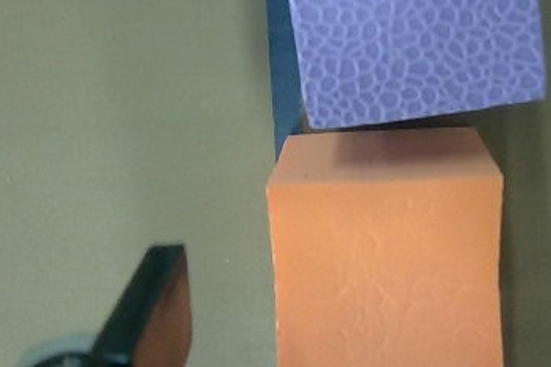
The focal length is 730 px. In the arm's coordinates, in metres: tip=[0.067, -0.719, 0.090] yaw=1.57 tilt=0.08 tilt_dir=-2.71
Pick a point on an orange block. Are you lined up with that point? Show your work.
Orange block: pixel (383, 218)
Spot straight below the gripper: (404, 218)
Offset right in the picture ≈ -0.005 m
Offset up in the picture ≈ 0.000 m
Picture right, in the arm's axes = (cos(yaw), sin(yaw)) = (cos(1.57), sin(1.57)) = (0.001, 1.000)
Picture up, in the arm's axes = (-sin(yaw), cos(yaw)) = (-1.000, 0.001)
Move = offset right × picture right + offset up × picture up = -0.005 × (0.001, 1.000) + 0.000 × (-1.000, 0.001) = (0.000, -0.005) m
Target = tip + move = (0.067, -0.719) + (0.000, -0.005) = (0.067, -0.724) m
Distance to move = √(0.000² + (-0.005)²) = 0.005 m
Lined up (within 0.02 m)? 0.005 < 0.02, so yes
